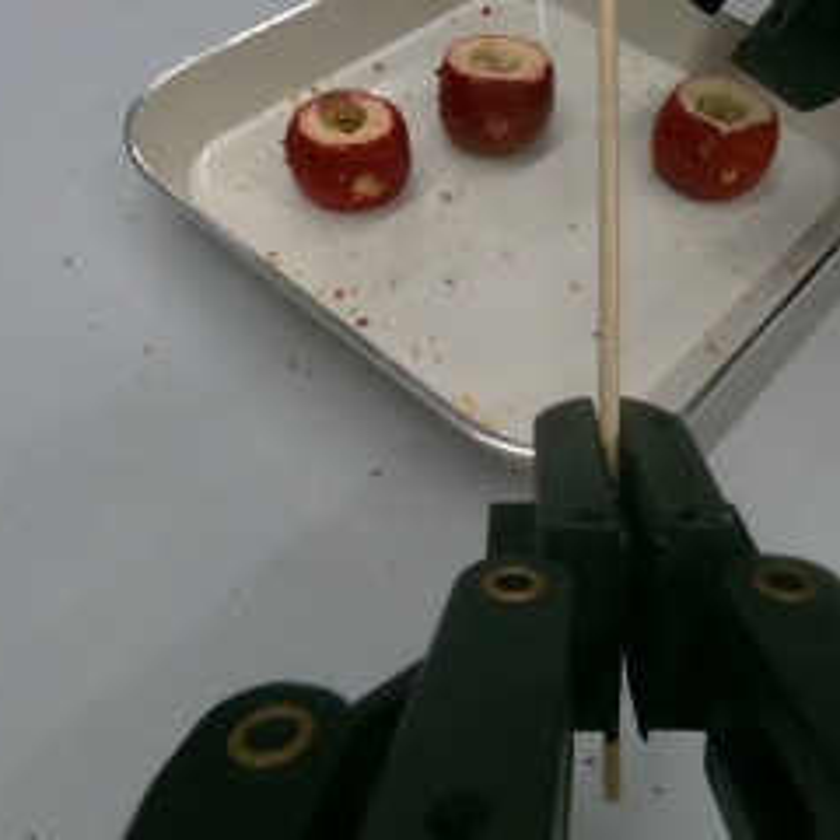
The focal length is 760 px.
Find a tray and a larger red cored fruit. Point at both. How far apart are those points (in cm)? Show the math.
Tray: pixel (446, 278), depth: about 17.4 cm
Larger red cored fruit: pixel (498, 64), depth: about 19.3 cm
Difference across the image: about 5.9 cm
Depth difference = 19.3 - 17.4 = 1.9 cm
Straight-line distance = sqrt(difference across the image^2 + depth difference^2) = sqrt(5.9^2 + 1.9^2) = 6.2 cm
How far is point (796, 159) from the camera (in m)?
0.206
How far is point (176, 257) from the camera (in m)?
0.176
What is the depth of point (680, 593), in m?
0.070
